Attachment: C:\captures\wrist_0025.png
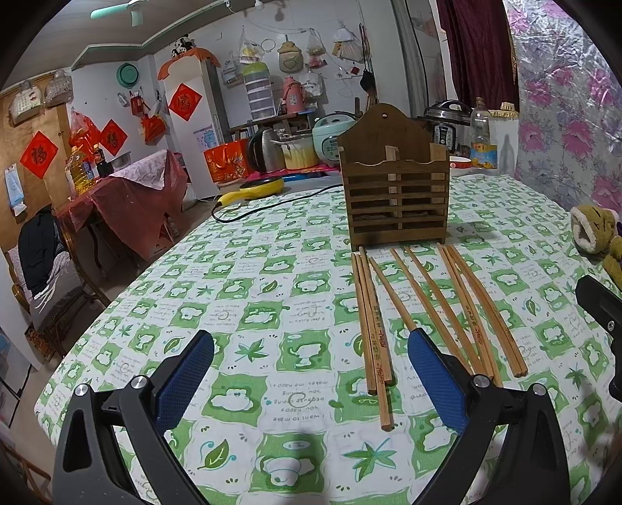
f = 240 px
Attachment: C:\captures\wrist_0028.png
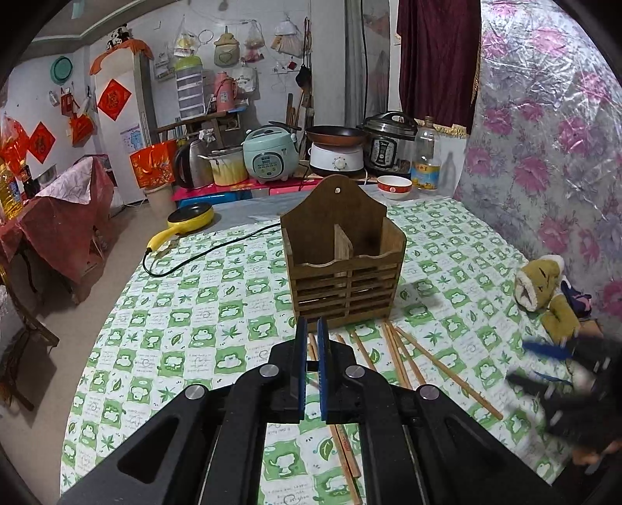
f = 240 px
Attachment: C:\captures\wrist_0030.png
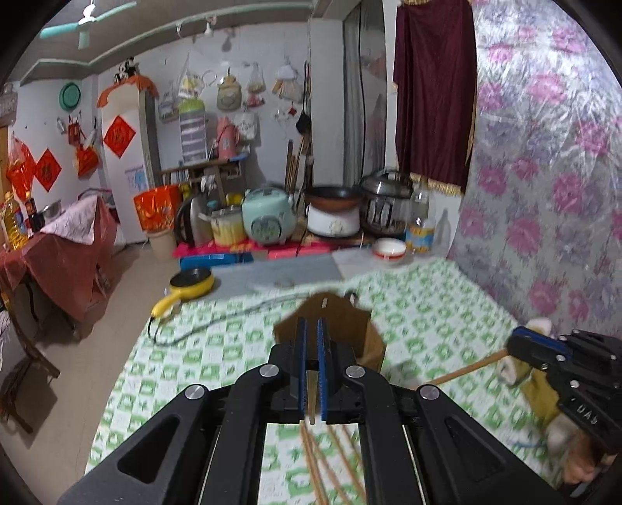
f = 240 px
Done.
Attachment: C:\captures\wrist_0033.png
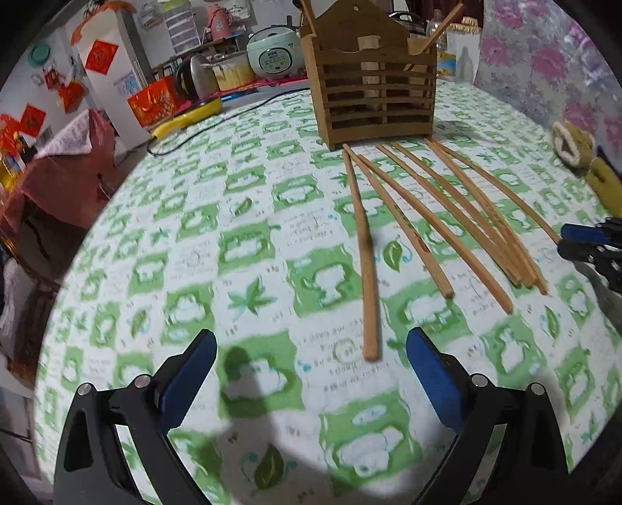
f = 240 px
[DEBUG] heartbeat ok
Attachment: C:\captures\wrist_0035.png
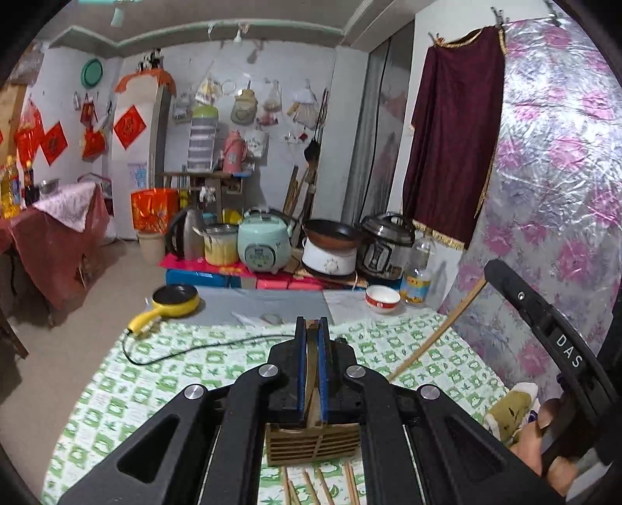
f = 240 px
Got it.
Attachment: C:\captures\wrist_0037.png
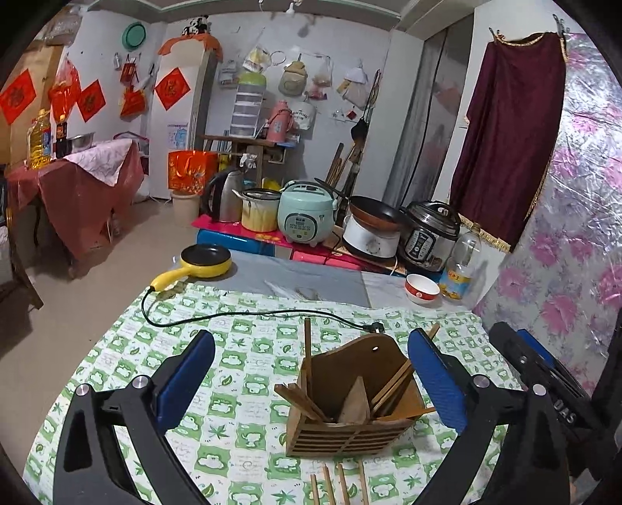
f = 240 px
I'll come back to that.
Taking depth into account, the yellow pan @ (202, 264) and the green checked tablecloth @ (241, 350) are 28.6 cm apart.
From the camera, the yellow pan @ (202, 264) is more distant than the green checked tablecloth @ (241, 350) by 17.7 cm.
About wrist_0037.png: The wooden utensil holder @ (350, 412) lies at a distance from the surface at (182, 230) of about 187.7 cm.
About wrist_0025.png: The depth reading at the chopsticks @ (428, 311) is 20.0 cm.
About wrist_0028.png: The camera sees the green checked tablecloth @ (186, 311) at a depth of 36.2 cm.
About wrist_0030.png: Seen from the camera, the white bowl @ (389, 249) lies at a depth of 78.7 cm.
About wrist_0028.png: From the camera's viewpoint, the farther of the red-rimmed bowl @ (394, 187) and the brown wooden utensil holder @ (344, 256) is the red-rimmed bowl.
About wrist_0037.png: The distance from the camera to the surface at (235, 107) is 161.2 cm.
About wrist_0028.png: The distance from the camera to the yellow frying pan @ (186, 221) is 60.1 cm.
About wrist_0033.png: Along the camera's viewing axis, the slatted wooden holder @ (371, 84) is 19.4 cm out.
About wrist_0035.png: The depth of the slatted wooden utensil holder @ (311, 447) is 25.5 cm.
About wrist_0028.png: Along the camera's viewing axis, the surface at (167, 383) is 24.9 cm out.
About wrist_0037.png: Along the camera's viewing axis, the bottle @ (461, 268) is 69.3 cm out.
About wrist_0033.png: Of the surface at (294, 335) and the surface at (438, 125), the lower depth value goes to the surface at (294, 335).
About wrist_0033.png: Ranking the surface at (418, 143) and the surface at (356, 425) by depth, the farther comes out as the surface at (418, 143).
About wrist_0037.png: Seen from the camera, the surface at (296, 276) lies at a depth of 72.1 cm.
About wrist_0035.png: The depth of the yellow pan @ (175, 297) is 61.6 cm.
